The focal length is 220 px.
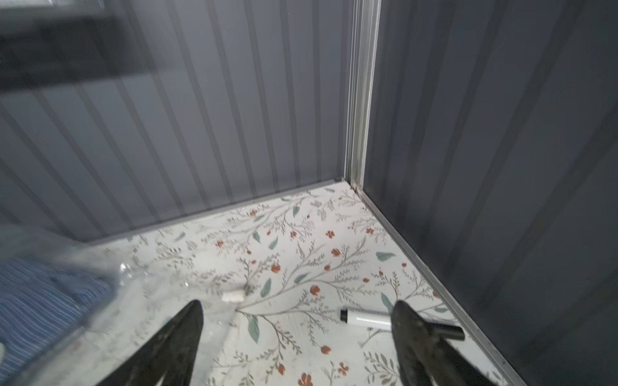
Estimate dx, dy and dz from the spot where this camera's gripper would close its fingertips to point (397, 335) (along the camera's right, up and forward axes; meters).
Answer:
(0.040, -0.007, -0.004)

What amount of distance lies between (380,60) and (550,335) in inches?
17.32

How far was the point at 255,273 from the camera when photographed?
1.200ft

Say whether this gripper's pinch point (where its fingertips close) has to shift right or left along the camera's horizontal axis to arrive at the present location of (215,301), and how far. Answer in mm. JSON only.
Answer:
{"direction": "left", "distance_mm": 133}

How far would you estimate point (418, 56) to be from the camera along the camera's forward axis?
0.329 meters

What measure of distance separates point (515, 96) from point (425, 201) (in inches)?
7.59

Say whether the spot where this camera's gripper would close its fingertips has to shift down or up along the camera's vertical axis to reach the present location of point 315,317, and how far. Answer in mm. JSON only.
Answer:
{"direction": "down", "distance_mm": 116}

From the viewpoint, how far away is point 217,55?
1.204ft

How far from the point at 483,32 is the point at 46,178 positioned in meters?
0.687

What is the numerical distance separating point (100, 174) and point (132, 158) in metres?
0.067

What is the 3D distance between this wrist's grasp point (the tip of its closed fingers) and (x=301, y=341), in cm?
23.0

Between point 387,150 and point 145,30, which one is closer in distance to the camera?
point 145,30

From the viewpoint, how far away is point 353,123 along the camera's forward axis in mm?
507

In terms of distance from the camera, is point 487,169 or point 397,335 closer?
point 397,335

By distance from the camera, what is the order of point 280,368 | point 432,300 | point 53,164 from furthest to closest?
1. point 53,164
2. point 432,300
3. point 280,368

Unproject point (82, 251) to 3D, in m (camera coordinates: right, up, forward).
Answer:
(-0.435, -0.113, 0.429)

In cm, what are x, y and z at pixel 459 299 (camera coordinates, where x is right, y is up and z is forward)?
(25.6, -16.6, 35.0)

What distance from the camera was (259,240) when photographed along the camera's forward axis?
423 mm

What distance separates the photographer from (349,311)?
29.6 cm

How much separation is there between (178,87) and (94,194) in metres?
0.262

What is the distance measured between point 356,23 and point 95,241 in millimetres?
662

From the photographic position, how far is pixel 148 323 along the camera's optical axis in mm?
313

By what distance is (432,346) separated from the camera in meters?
0.069

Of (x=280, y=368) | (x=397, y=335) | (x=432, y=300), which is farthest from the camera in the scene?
(x=432, y=300)

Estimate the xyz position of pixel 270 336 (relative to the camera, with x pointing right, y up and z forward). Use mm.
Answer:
(-42, -182, 290)

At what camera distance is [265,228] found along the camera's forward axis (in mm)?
447
